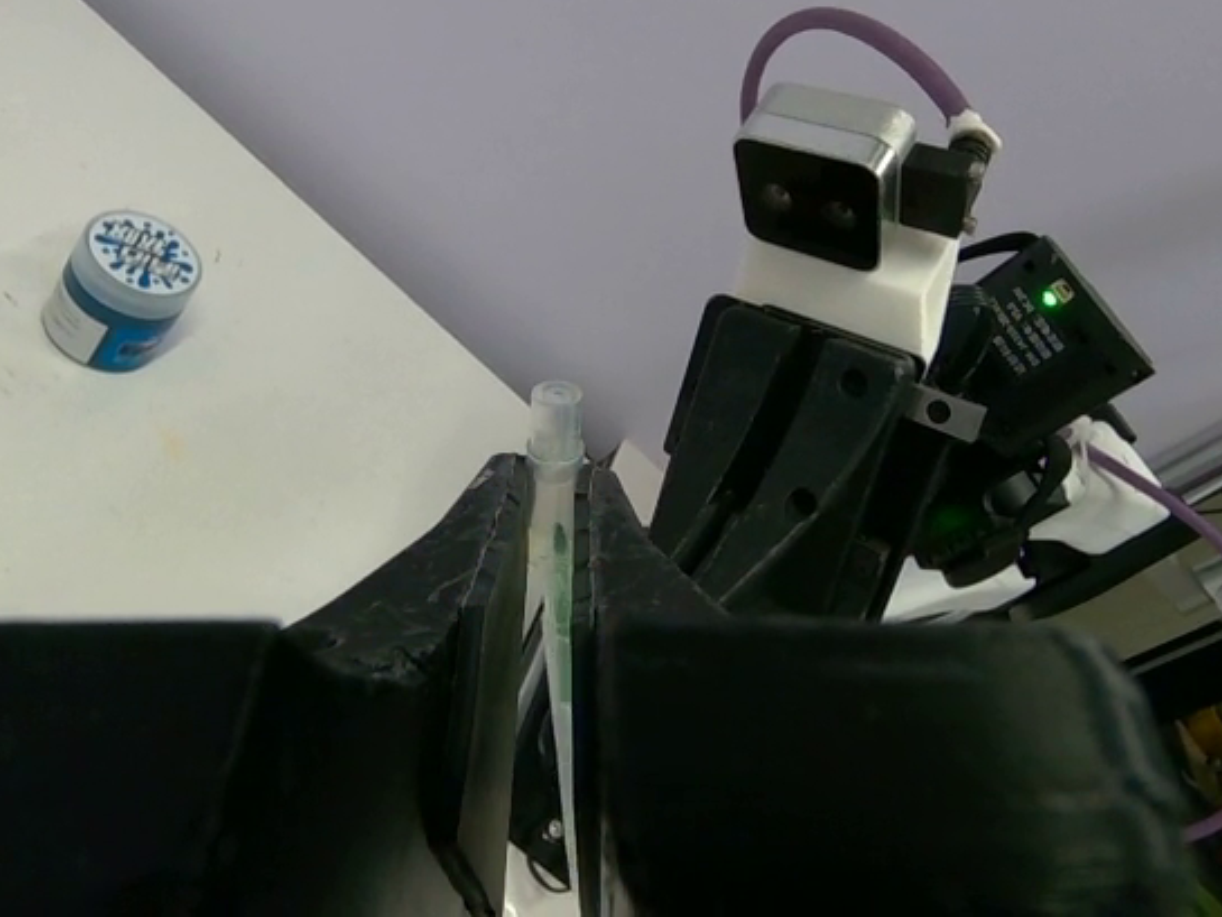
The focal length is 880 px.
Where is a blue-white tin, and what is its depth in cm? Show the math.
Pixel: (131, 276)
Edges: (83, 361), (161, 220)
Size in the image = √((161 - 83)² + (361 - 220)²) = 161 px
Real size ≈ 9.1 cm
Depth = focal length · real size / size in the image = 880 · 9.1 / 161 = 49.7 cm
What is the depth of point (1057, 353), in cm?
27.6
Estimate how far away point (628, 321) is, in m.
0.756
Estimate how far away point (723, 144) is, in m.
0.666
